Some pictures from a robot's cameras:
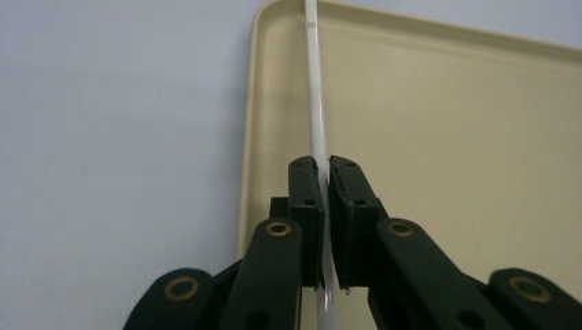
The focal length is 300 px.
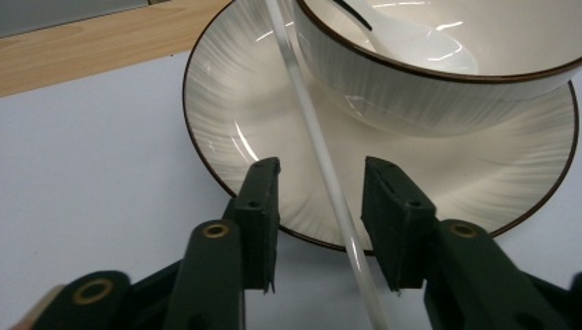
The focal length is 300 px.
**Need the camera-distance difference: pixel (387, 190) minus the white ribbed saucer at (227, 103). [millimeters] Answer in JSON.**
{"estimate_mm": -74}

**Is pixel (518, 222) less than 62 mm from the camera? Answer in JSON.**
{"estimate": false}

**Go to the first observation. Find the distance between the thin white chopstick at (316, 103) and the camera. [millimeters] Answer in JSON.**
{"estimate_mm": 128}

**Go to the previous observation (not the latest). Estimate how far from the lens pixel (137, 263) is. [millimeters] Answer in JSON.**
{"estimate_mm": 106}

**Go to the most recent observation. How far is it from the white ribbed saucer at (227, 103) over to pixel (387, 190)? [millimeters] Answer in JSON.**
{"estimate_mm": 103}

